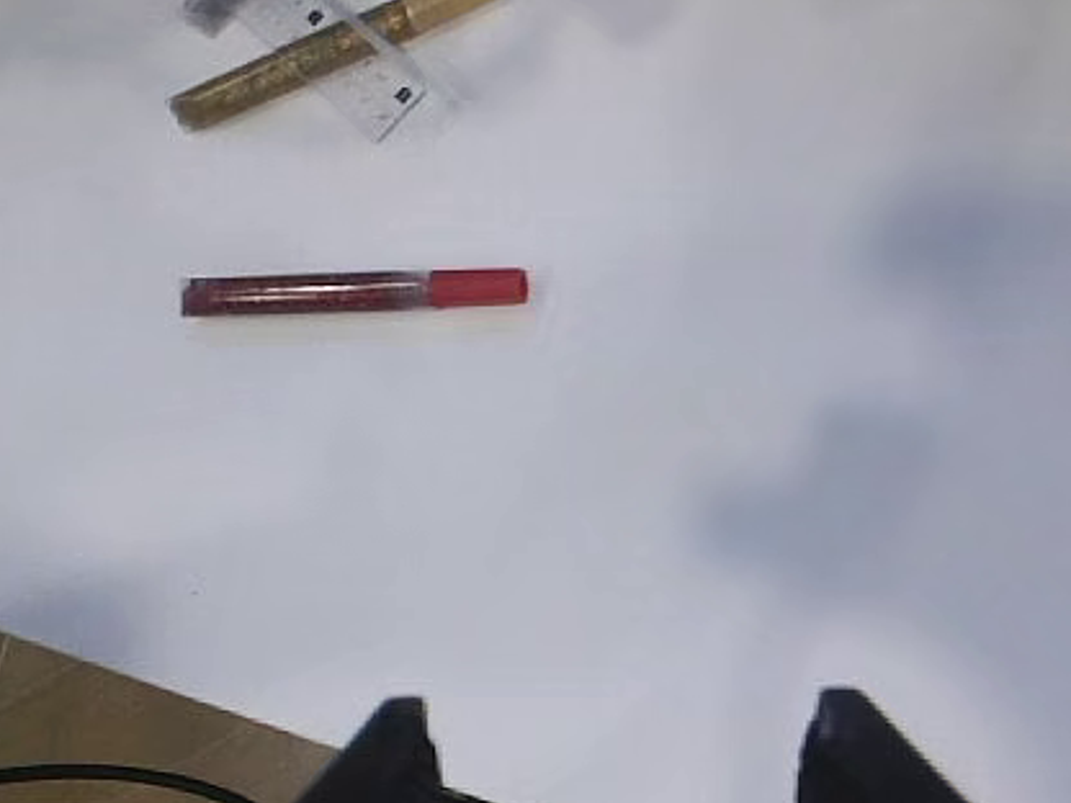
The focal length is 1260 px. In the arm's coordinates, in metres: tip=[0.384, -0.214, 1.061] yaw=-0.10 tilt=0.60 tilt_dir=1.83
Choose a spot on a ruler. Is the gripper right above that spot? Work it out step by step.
Ruler: at (289, 3)
Spot straight below the gripper: (807, 661)
Error right in the picture ~ -0.188 m
Error up in the picture ~ 0.244 m
Picture right, in the arm's axes = (cos(yaw), sin(yaw)) = (cos(-0.10), sin(-0.10)) = (0.995, -0.100)
Picture up, in the arm's axes = (-sin(yaw), cos(yaw)) = (0.100, 0.995)
Move = error right * picture right + error up * picture up = -0.188 * (0.995, -0.100) + 0.244 * (0.100, 0.995) = (-0.163, 0.262) m
New position = tip + move = (0.384, -0.214) + (-0.163, 0.262) = (0.221, 0.048) m
Distance to move = sqrt((-0.163)**2 + 0.262**2) = 0.309 m
Lined up (within 0.02 m)? 0.309 >= 0.02, so no
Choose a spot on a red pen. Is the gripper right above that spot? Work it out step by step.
Red pen: at (454, 286)
Spot straight below the gripper: (807, 661)
Error right in the picture ~ -0.117 m
Error up in the picture ~ 0.127 m
Picture right, in the arm's axes = (cos(yaw), sin(yaw)) = (cos(-0.10), sin(-0.10)) = (0.995, -0.100)
Picture up, in the arm's axes = (-sin(yaw), cos(yaw)) = (0.100, 0.995)
Move = error right * picture right + error up * picture up = -0.117 * (0.995, -0.100) + 0.127 * (0.100, 0.995) = (-0.104, 0.138) m
New position = tip + move = (0.384, -0.214) + (-0.104, 0.138) = (0.280, -0.076) m
Distance to move = sqrt((-0.104)**2 + 0.138**2) = 0.173 m
Lined up (within 0.02 m)? 0.173 >= 0.02, so no
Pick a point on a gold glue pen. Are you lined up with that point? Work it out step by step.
Gold glue pen: at (328, 50)
Spot straight below the gripper: (807, 661)
Error right in the picture ~ -0.170 m
Error up in the picture ~ 0.223 m
Picture right, in the arm's axes = (cos(yaw), sin(yaw)) = (cos(-0.10), sin(-0.10)) = (0.995, -0.100)
Picture up, in the arm's axes = (-sin(yaw), cos(yaw)) = (0.100, 0.995)
Move = error right * picture right + error up * picture up = -0.170 * (0.995, -0.100) + 0.223 * (0.100, 0.995) = (-0.147, 0.239) m
New position = tip + move = (0.384, -0.214) + (-0.147, 0.239) = (0.237, 0.025) m
Distance to move = sqrt((-0.147)**2 + 0.239**2) = 0.281 m
Lined up (within 0.02 m)? 0.281 >= 0.02, so no
